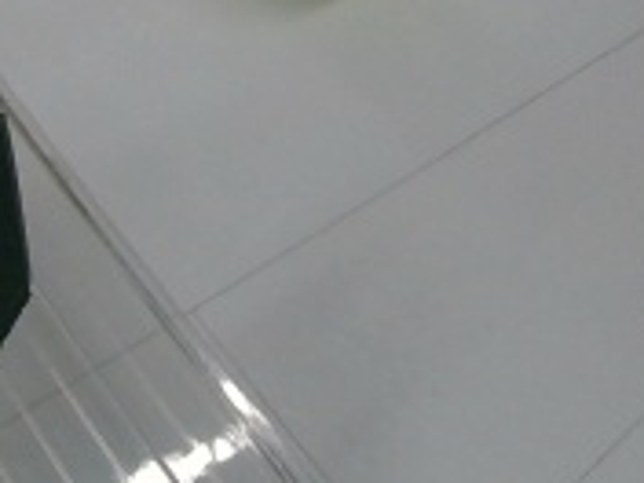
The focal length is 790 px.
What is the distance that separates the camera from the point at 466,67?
267 mm

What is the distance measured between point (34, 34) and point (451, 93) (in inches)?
5.30

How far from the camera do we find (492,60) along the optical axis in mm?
272

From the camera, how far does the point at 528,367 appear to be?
206 millimetres

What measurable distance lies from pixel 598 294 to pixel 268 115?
109 millimetres

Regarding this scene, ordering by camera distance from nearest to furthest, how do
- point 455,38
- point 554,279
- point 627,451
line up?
point 627,451
point 554,279
point 455,38

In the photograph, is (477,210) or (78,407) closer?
(78,407)

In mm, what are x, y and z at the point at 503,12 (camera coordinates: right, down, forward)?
(65, -83, 287)

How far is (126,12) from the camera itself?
10.14 inches

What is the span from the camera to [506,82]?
26.6 centimetres

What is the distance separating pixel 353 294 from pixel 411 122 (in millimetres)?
67

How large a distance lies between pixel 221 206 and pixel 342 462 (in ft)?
0.253

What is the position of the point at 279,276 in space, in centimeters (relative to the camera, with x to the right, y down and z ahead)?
(-1.1, 0.9, 20.9)

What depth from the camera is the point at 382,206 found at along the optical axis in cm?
22.8

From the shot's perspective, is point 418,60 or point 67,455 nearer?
point 67,455

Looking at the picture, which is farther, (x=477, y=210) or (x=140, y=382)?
(x=477, y=210)

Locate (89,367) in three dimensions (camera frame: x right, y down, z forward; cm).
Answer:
(-5.5, 3.0, 18.7)

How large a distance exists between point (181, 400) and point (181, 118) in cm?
8.9

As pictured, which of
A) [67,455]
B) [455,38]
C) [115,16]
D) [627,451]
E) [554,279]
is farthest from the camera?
[455,38]

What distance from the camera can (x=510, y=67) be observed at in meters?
0.271

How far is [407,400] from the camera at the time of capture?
195 millimetres

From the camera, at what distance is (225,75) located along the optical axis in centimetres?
24.7

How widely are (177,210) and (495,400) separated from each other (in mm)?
97
